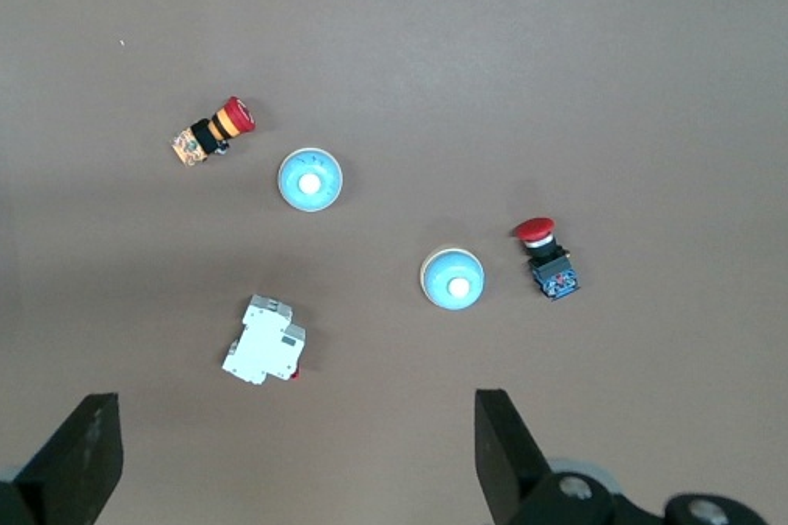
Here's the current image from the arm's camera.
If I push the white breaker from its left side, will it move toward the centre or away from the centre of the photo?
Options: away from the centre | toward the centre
toward the centre
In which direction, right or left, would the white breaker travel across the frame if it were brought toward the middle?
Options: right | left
right
